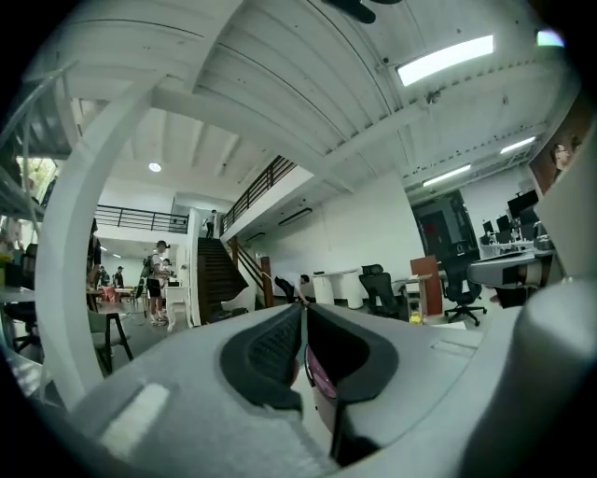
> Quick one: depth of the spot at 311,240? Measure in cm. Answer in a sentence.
From the viewpoint of this photo, the spot at 311,240 is 369.1 cm away.
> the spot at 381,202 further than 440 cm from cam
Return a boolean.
False
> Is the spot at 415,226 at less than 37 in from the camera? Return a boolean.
False
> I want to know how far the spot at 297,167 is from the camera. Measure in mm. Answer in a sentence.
From where the picture was taken, the spot at 297,167 is about 2474 mm away.
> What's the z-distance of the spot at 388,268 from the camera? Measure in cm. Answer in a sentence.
The range from the camera to the spot at 388,268 is 238.8 cm.
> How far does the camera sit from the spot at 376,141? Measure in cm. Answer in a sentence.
The z-distance from the camera to the spot at 376,141 is 161.7 cm.
